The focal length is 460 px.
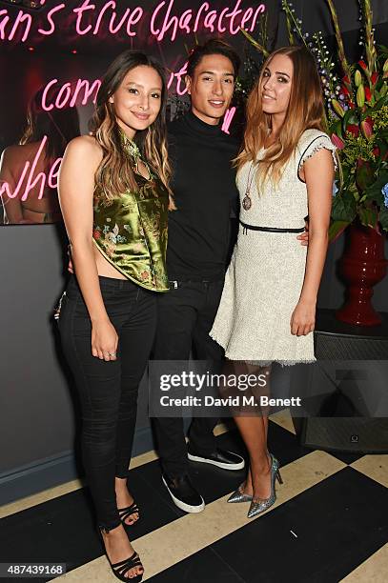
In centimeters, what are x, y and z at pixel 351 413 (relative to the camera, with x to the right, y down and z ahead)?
(85, 66, 247)

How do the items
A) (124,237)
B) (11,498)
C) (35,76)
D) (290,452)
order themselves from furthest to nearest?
(290,452)
(11,498)
(35,76)
(124,237)

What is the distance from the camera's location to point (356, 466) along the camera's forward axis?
7.70ft

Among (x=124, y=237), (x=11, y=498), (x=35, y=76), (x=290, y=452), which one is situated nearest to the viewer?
(x=124, y=237)

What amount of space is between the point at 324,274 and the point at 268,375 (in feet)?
3.95

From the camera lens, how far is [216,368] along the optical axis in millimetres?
2219

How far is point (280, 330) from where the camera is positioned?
5.75ft

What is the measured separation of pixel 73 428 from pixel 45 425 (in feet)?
0.46

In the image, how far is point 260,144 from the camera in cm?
176

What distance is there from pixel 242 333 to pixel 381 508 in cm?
107

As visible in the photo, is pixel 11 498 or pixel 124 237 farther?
pixel 11 498

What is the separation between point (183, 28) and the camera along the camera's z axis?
81.6 inches

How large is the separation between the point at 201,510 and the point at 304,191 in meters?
1.41

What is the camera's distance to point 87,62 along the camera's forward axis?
1.83 m

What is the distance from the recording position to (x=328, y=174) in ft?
5.13

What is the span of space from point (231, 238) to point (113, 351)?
1.13m

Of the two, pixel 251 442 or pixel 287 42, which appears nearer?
pixel 251 442

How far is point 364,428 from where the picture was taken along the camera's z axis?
8.02ft

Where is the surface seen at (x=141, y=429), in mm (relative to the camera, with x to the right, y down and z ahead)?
(-275, 721, 2402)

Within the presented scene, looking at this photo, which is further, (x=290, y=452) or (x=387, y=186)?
(x=290, y=452)

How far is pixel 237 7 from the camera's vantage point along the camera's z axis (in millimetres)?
2256

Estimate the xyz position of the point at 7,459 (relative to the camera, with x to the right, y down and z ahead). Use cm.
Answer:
(-82, 74, 201)

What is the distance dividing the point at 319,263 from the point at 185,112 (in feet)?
3.05
